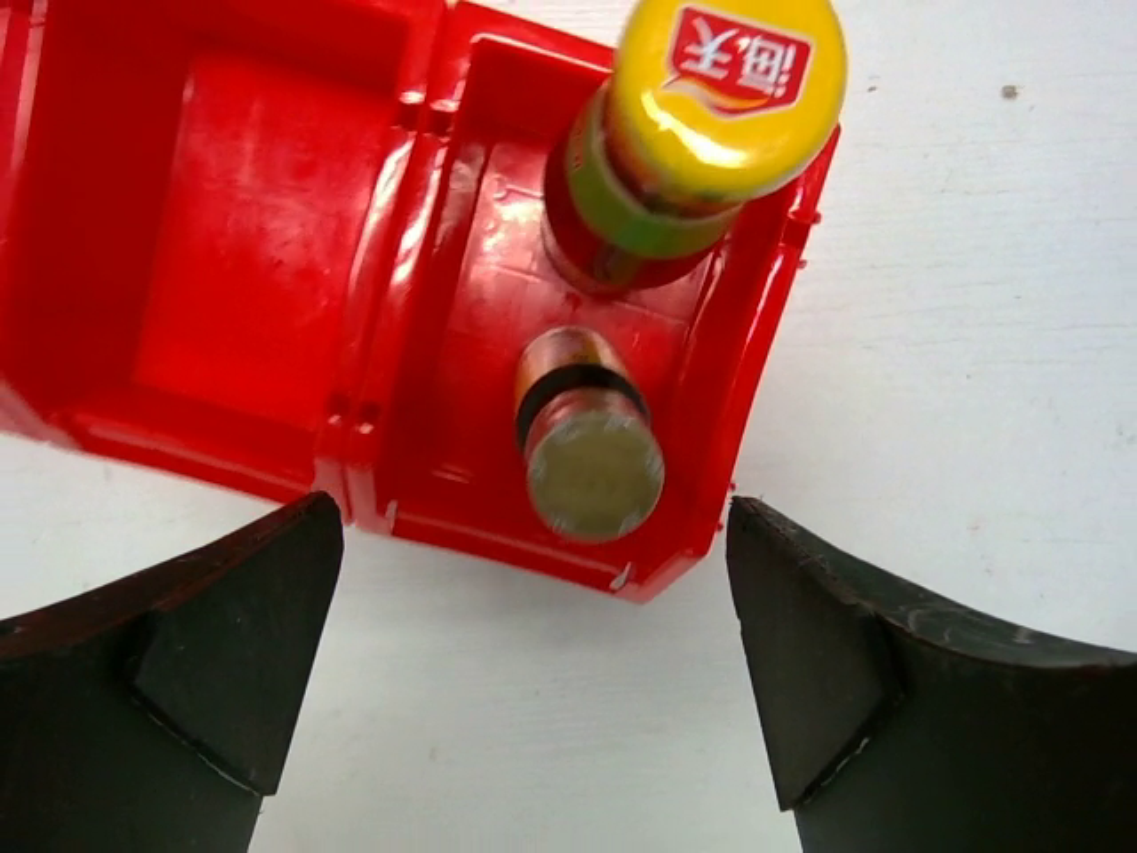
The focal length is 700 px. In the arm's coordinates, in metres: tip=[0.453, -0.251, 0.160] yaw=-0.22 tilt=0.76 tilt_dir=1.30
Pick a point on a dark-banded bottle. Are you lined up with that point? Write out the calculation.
Dark-banded bottle: pixel (590, 466)
Where the gripper would land if it went straight down: (530, 511)
Offset right in the image ≈ 0.013 m
Offset up in the image ≈ 0.011 m
Image right, in the arm's axes = (cos(yaw), sin(yaw)) = (cos(-0.22), sin(-0.22)) = (0.976, -0.218)
Image up, in the arm's axes = (-sin(yaw), cos(yaw)) = (0.218, 0.976)
Move = offset right × image right + offset up × image up = 0.013 × (0.976, -0.218) + 0.011 × (0.218, 0.976) = (0.015, 0.008) m
Target = tip + move = (0.453, -0.251) + (0.015, 0.008) = (0.468, -0.243) m
Distance to move = √(0.015² + 0.008²) = 0.017 m
Lined up (within 0.02 m)? 0.017 < 0.02, so yes
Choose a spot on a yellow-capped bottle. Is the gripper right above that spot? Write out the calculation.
Yellow-capped bottle: pixel (725, 89)
Where the gripper would land if it went straight down: (530, 511)
Offset right in the image ≈ 0.027 m
Offset up in the image ≈ 0.071 m
Image right, in the arm's axes = (cos(yaw), sin(yaw)) = (cos(-0.22), sin(-0.22)) = (0.976, -0.218)
Image up, in the arm's axes = (-sin(yaw), cos(yaw)) = (0.218, 0.976)
Move = offset right × image right + offset up × image up = 0.027 × (0.976, -0.218) + 0.071 × (0.218, 0.976) = (0.042, 0.063) m
Target = tip + move = (0.453, -0.251) + (0.042, 0.063) = (0.495, -0.188) m
Distance to move = √(0.042² + 0.063²) = 0.076 m
Lined up (within 0.02 m)? 0.076 ≥ 0.02, so no
